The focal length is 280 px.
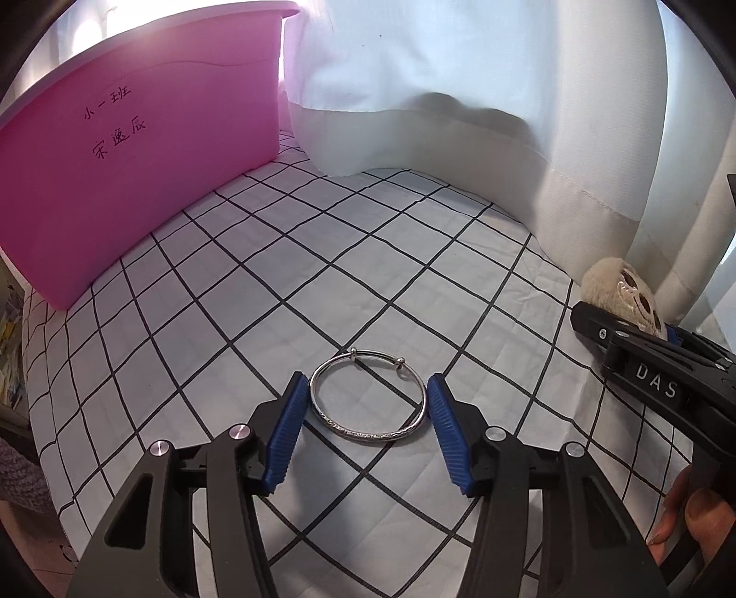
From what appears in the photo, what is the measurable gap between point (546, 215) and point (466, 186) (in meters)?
0.087

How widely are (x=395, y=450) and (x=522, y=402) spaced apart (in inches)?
2.72

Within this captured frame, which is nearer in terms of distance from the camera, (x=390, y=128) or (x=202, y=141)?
(x=202, y=141)

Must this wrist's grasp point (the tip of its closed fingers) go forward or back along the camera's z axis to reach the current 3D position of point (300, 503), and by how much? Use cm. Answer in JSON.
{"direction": "back", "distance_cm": 3.6}

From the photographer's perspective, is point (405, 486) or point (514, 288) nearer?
point (405, 486)

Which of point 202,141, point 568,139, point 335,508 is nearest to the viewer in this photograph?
point 335,508

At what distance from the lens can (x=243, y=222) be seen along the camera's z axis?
8.12 inches

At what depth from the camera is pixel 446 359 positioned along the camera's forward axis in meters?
0.139

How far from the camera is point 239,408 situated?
119 mm

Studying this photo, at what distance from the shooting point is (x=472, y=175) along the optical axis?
23.5 centimetres

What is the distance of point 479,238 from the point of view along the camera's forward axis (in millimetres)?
200

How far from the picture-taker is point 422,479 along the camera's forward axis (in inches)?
4.06

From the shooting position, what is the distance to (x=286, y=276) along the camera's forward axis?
0.560 feet

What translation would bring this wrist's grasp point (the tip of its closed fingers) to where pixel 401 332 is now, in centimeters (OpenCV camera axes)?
(1.8, -2.2, 1.8)

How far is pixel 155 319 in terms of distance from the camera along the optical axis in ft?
0.481

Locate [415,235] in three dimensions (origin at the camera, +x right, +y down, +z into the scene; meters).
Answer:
(0.034, -0.052, 0.197)

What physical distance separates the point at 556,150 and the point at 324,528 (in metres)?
0.269

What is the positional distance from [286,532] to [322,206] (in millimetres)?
222

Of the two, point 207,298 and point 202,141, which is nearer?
point 207,298

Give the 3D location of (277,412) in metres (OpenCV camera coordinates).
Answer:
(-0.031, 0.035, 0.087)

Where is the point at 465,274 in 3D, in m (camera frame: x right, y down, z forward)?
(0.063, -0.022, 0.176)

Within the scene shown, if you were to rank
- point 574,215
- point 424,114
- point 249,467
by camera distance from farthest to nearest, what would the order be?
point 424,114
point 574,215
point 249,467

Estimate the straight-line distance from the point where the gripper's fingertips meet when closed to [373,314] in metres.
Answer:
0.039

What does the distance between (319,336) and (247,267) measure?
0.245 ft

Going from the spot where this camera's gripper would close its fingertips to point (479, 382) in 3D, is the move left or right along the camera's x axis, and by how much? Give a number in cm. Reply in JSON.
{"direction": "right", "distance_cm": 5.6}

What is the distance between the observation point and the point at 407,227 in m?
0.203

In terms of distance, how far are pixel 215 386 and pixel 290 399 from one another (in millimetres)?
58
